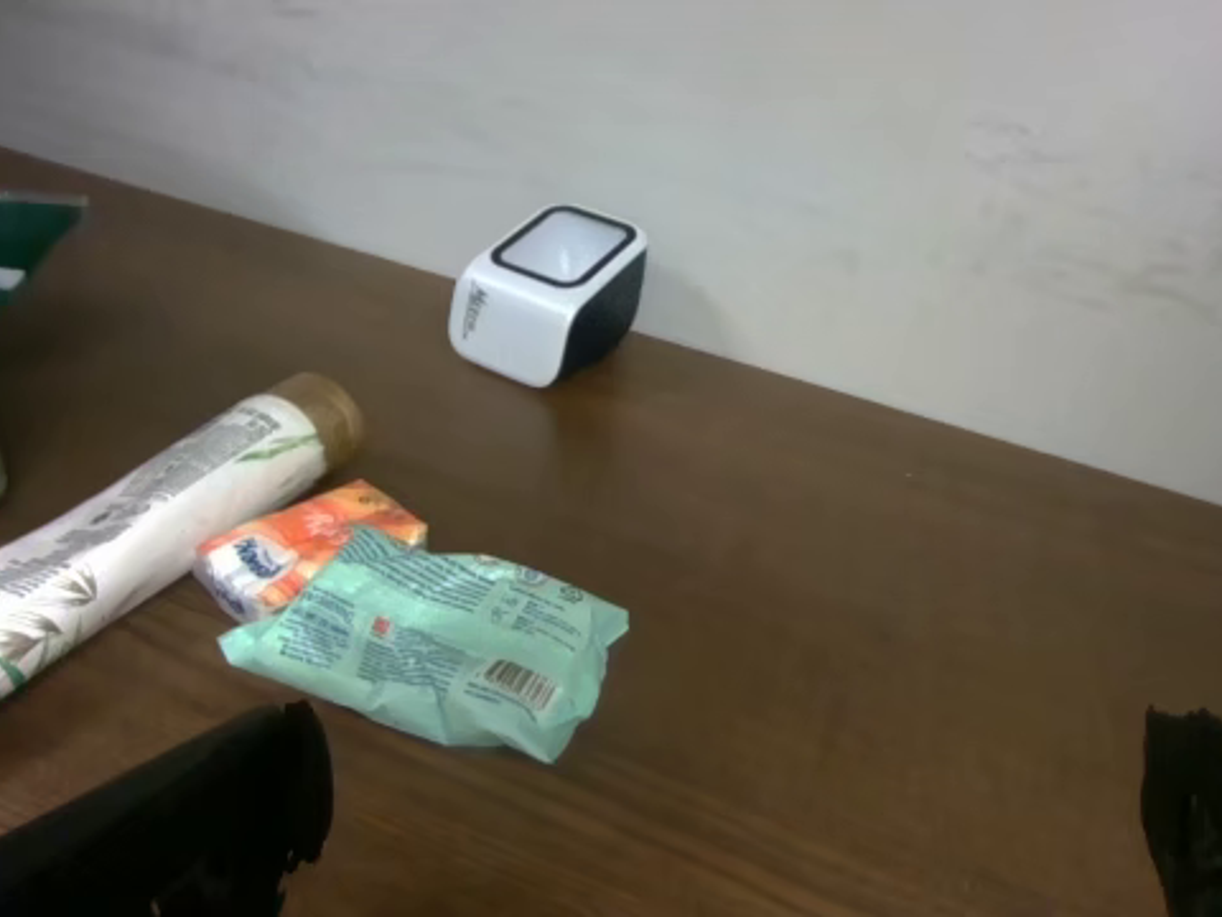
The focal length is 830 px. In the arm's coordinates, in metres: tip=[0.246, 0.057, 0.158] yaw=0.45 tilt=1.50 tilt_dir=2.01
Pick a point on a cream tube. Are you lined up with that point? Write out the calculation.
Cream tube: pixel (21, 602)
Going straight down, the gripper lands: below the picture
Gap right in the picture ≈ -0.210 m
Gap up in the picture ≈ 0.148 m
Picture right, in the arm's axes = (cos(yaw), sin(yaw)) = (cos(0.45), sin(0.45)) = (0.900, 0.435)
Picture up, in the arm's axes = (-sin(yaw), cos(yaw)) = (-0.435, 0.900)
Move = gap right × picture right + gap up × picture up = -0.210 × (0.900, 0.435) + 0.148 × (-0.435, 0.900) = (-0.253, 0.042) m
New position = tip + move = (0.246, 0.057) + (-0.253, 0.042) = (-0.007, 0.099) m
Length of the move = √((-0.253)² + 0.042²) = 0.256 m
Lined up (within 0.02 m)? 0.256 ≥ 0.02, so no
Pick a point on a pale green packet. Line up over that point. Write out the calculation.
Pale green packet: pixel (446, 640)
Going straight down, the gripper lands: below the picture
Gap right in the picture ≈ -0.071 m
Gap up in the picture ≈ 0.156 m
Picture right, in the arm's axes = (cos(yaw), sin(yaw)) = (cos(0.45), sin(0.45)) = (0.900, 0.435)
Picture up, in the arm's axes = (-sin(yaw), cos(yaw)) = (-0.435, 0.900)
Move = gap right × picture right + gap up × picture up = -0.071 × (0.900, 0.435) + 0.156 × (-0.435, 0.900) = (-0.132, 0.110) m
New position = tip + move = (0.246, 0.057) + (-0.132, 0.110) = (0.114, 0.167) m
Length of the move = √((-0.132)² + 0.110²) = 0.172 m
Lined up before the move (within 0.02 m)? 0.172 ≥ 0.02, so no
